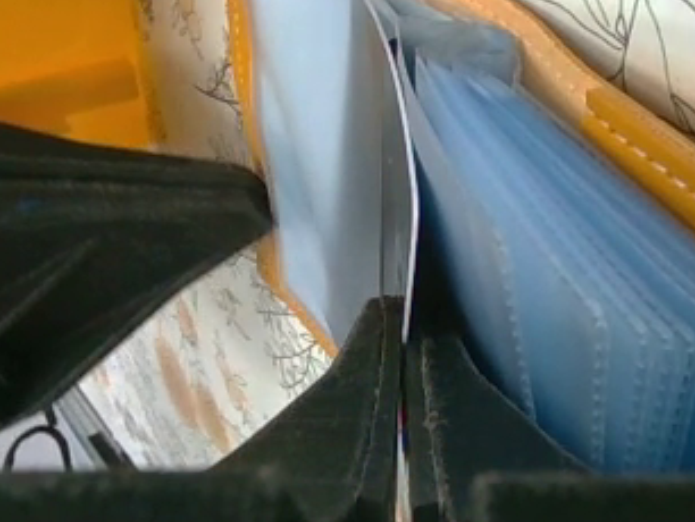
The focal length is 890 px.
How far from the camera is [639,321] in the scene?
91mm

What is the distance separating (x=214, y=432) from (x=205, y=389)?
0.067 feet

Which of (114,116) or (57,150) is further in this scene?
(114,116)

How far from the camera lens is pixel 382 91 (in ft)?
0.45

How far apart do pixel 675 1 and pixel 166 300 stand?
14.6cm

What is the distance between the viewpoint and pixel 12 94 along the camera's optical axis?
0.813ft

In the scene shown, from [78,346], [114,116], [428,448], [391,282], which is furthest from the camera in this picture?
[114,116]

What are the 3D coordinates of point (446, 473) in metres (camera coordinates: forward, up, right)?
(0.079, -0.018, 0.009)

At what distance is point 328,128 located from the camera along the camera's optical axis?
160 millimetres

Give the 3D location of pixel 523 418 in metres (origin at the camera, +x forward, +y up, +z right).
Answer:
(0.094, -0.017, 0.019)

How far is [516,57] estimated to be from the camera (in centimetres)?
11.6

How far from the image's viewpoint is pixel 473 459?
83 mm

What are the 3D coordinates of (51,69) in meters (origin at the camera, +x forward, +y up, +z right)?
(0.251, 0.053, -0.082)

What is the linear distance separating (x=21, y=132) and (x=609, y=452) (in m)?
0.15

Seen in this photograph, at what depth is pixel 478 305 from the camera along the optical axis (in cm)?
11.6

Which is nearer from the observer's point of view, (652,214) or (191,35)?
(652,214)

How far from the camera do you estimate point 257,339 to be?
0.862 feet

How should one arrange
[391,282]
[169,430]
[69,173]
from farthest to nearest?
[169,430], [69,173], [391,282]

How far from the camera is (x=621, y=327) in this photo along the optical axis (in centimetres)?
9.3

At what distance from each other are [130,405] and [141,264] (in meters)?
0.30

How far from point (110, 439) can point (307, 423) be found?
571 mm

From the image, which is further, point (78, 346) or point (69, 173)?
point (78, 346)
